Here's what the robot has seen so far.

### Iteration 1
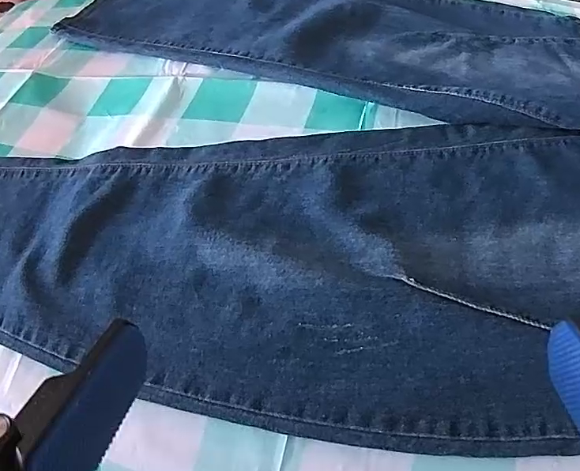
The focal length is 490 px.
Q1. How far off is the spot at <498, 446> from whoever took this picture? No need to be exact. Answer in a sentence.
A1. I'd estimate 23 cm.


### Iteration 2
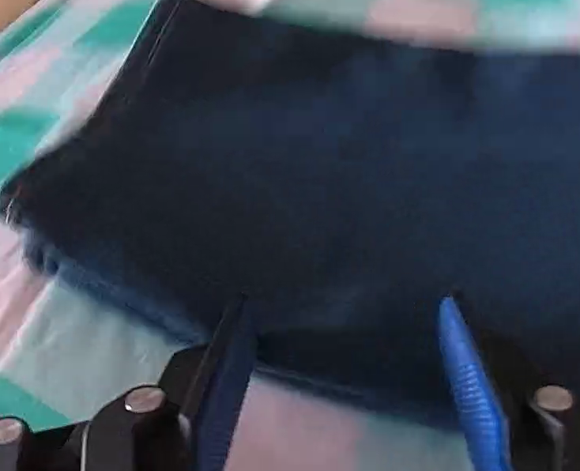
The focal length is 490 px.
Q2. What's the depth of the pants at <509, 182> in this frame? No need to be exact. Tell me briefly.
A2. Somewhere near 17 cm.

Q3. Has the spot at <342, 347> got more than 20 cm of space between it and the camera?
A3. no

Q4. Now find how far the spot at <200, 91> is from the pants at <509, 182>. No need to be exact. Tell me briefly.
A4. Roughly 13 cm in a straight line.

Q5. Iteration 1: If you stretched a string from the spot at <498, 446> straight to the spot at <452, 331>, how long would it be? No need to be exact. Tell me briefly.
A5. Close to 7 cm.

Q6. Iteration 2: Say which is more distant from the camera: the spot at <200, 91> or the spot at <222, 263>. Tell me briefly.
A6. the spot at <200, 91>

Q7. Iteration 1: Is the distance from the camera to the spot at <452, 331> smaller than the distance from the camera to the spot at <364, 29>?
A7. yes

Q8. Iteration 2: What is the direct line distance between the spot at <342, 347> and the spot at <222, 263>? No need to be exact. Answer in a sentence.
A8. They're about 5 cm apart.

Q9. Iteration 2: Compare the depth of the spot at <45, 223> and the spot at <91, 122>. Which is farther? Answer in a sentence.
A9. My answer is the spot at <91, 122>.

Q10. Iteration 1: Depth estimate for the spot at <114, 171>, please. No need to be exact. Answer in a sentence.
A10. The depth is 38 cm.

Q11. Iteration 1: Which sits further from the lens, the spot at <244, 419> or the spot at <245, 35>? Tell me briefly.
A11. Farther: the spot at <245, 35>

